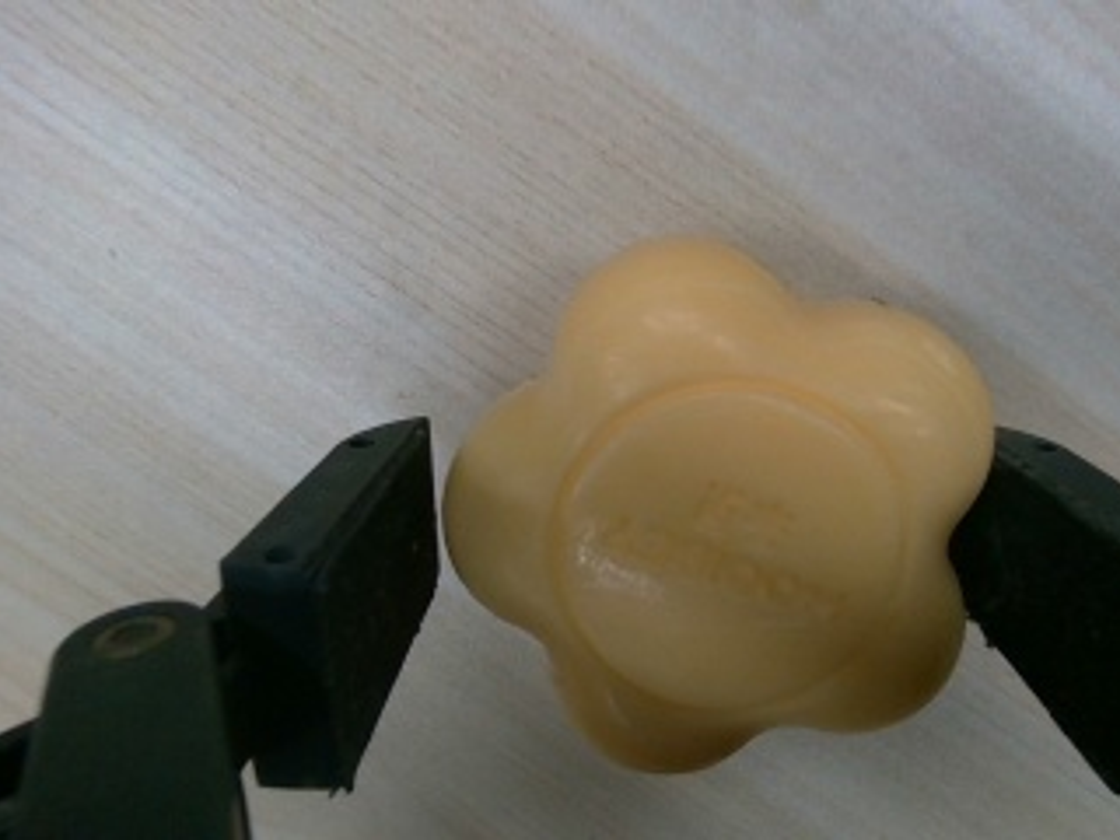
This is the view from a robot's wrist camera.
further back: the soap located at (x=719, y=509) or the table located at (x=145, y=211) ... table
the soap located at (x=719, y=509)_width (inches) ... 2.2
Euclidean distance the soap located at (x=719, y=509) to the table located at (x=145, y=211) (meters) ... 0.098
